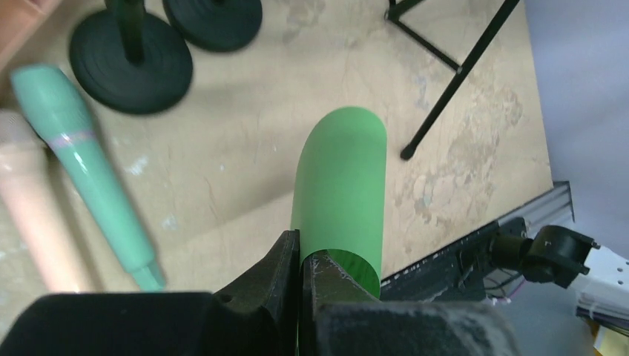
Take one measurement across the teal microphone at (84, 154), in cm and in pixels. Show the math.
Physical size ≈ 22.8 cm
Edges: (27, 66), (162, 274)
Size in pixels = √((162 - 27)² + (274 - 66)²) = 248 px
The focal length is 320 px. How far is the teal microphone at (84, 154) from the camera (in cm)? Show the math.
Distance = focal length · physical size / size in pixels = 320 · 22.8 / 248 = 29.4 cm
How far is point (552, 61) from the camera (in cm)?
67.9
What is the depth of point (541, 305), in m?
0.679
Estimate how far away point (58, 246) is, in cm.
28.2
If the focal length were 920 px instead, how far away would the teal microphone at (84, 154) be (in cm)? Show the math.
Distance = focal length · physical size / size in pixels = 920 · 22.8 / 248 = 84.6 cm
